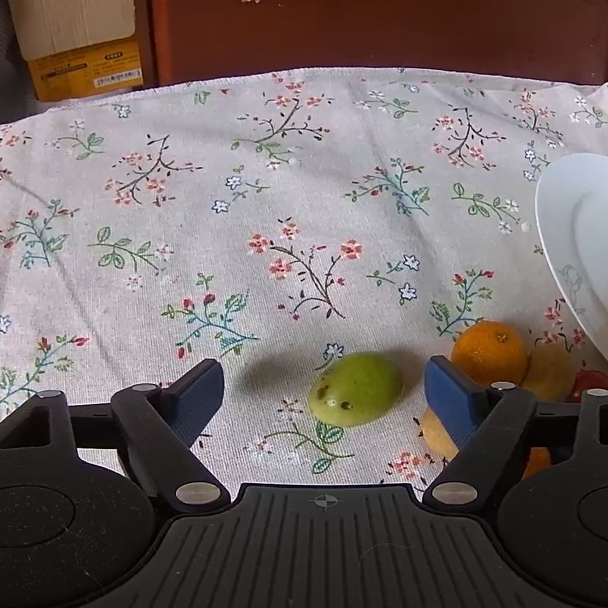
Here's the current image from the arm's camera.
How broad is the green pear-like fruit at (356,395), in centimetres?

To grasp the green pear-like fruit at (356,395), the gripper must open about 2.7 centimetres.

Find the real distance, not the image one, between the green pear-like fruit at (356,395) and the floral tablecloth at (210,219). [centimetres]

distance from the green pear-like fruit at (356,395) to the floral tablecloth at (210,219) is roughly 11.9 centimetres

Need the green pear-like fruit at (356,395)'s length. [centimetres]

At full length, the green pear-like fruit at (356,395) measures close to 3.8 centimetres.

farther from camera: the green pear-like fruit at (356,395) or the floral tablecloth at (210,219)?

From the camera's viewpoint, the farther of the green pear-like fruit at (356,395) and the floral tablecloth at (210,219) is the floral tablecloth.

